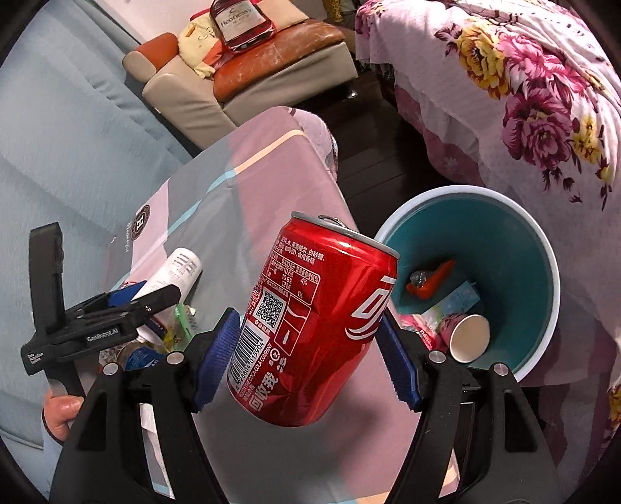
the spot at (x=349, y=442) compared to the spot at (x=280, y=370), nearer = The spot at (x=280, y=370)
farther of the spot at (x=256, y=316) and the spot at (x=431, y=121) = The spot at (x=431, y=121)
lens-to-spot at (x=337, y=118) distance = 1.065 meters
the spot at (x=452, y=263) depth (from camera) = 0.361 meters
camera-to-spot at (x=333, y=114) distance = 1.084 meters
